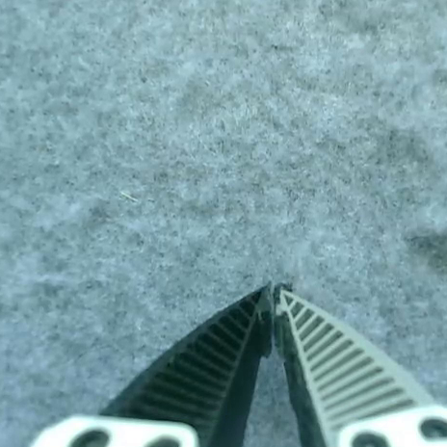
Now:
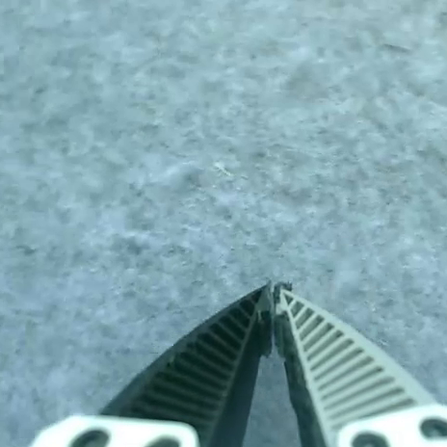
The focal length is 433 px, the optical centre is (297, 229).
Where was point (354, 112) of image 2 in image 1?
[249, 116]
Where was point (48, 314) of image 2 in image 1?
out of view
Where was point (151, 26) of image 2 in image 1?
[44, 67]
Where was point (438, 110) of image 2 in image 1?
[330, 100]
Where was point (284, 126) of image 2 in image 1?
[186, 141]
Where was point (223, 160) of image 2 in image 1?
[133, 183]
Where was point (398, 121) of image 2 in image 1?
[293, 118]
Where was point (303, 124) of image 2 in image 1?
[204, 136]
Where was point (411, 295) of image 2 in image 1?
[329, 284]
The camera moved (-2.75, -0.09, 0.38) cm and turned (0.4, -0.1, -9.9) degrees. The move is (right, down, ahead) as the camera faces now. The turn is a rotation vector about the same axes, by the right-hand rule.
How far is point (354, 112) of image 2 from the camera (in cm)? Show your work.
In image 1: (249, 116)
Lens distortion: small
Without the rotation = (249, 116) rotated by (-0.4, 0.1, 9.9) degrees = (270, 113)
Shift in x = 270 − 354 = -84 px
Pixels from centre = 270 − 297 = -27 px
Depth = (focal length × move right − pixels from centre × move ahead) ÷ shift = (433 × (-2.75) − (-27) × 0.38) ÷ (-84) = (-1190.75 − (-10.26)) ÷ (-84) = -1180.49 ÷ (-84) = 14.1 cm
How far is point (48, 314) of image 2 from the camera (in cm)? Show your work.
In image 1: out of view, so can't triangulate
Depth by eye ≈ 14.1 cm
